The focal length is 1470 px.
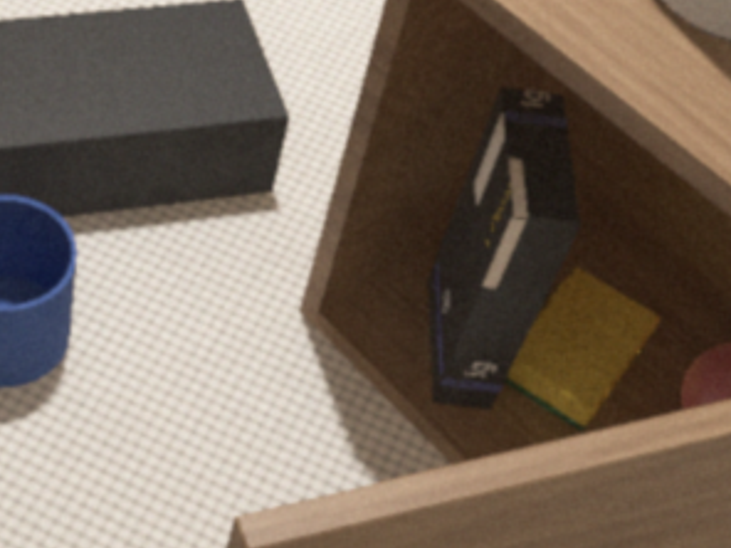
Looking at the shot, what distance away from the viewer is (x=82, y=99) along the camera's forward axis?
3.052 feet

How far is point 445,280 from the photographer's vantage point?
3.018 ft

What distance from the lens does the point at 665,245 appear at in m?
0.993

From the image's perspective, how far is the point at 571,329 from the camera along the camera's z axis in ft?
3.089

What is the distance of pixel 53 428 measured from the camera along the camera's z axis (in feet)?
2.840
